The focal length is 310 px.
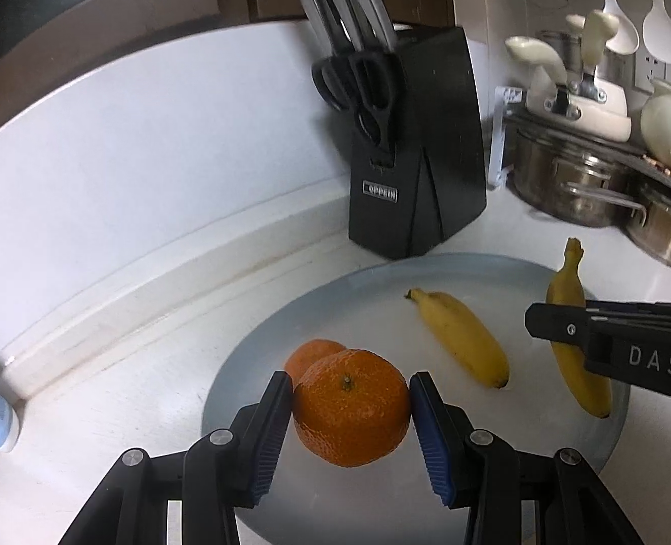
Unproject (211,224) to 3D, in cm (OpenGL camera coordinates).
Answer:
(-12.2, 4.9, -28.7)

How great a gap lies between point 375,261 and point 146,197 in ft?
0.755

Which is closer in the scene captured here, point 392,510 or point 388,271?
point 392,510

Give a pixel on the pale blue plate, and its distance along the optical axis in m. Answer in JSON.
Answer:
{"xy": [405, 538], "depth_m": 0.107}

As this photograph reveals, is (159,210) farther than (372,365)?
Yes

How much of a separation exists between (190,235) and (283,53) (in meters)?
0.197

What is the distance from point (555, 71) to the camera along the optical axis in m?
0.234

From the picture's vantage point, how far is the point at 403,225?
0.910ft

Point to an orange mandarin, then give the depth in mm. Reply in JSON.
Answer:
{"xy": [352, 407], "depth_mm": 95}

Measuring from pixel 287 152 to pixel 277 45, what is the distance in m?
0.114

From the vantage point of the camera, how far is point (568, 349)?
0.122 metres

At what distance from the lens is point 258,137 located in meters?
0.273

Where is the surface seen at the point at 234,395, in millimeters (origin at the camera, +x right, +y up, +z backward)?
(-66, -77, -180)

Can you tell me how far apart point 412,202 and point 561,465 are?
0.237 meters

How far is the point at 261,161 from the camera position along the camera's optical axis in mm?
288

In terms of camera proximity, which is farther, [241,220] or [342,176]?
[342,176]

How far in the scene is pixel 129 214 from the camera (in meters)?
0.234

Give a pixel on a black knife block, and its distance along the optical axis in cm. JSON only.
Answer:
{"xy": [415, 144], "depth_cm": 23.4}

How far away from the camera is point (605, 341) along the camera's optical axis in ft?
0.216

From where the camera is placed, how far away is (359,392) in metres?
0.099
